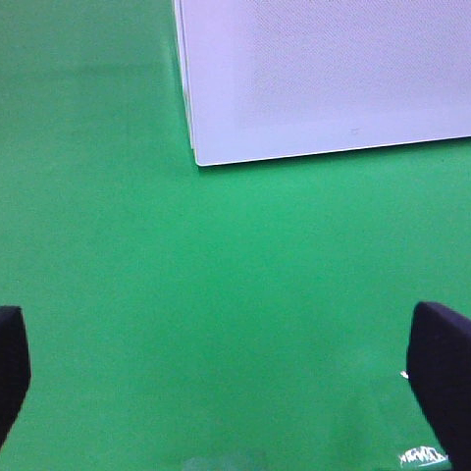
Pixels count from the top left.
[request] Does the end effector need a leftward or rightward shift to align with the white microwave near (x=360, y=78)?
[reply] Right.
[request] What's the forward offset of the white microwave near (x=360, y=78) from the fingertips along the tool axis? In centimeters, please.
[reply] Around 41.6 cm.
